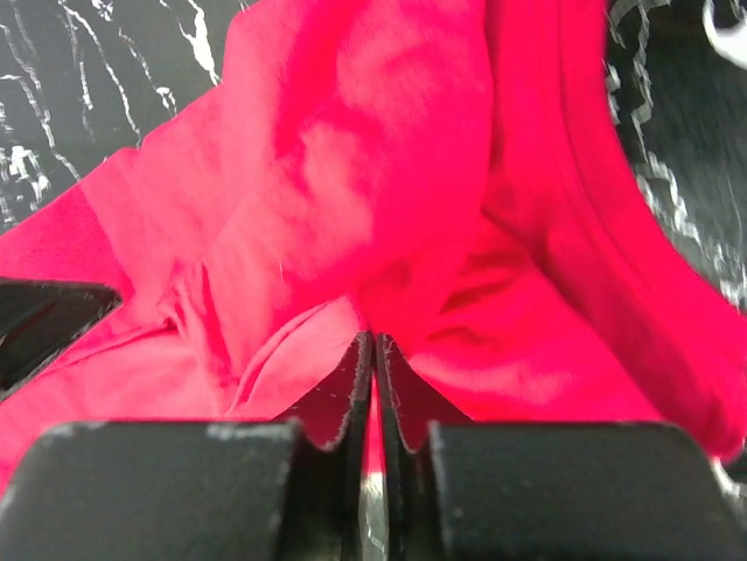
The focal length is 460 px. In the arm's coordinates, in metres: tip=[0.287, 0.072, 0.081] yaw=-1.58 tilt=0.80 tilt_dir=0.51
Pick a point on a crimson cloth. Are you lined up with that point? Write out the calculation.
Crimson cloth: pixel (403, 168)
Where the gripper would land if lowered vertically: (436, 305)
Gap right in the picture ≈ -0.012 m
Gap up in the picture ≈ 0.059 m
Picture right, in the arm's axes = (cos(yaw), sin(yaw)) = (cos(-1.58), sin(-1.58)) = (-0.009, -1.000)
Picture up, in the arm's axes = (-sin(yaw), cos(yaw)) = (1.000, -0.009)
Move = gap right × picture right + gap up × picture up = -0.012 × (-0.009, -1.000) + 0.059 × (1.000, -0.009) = (0.059, 0.011) m
Target = tip + move = (0.287, 0.072) + (0.059, 0.011) = (0.346, 0.083) m
Distance to move = √(0.059² + 0.011²) = 0.060 m
Lined up (within 0.02 m)? 0.060 ≥ 0.02, so no
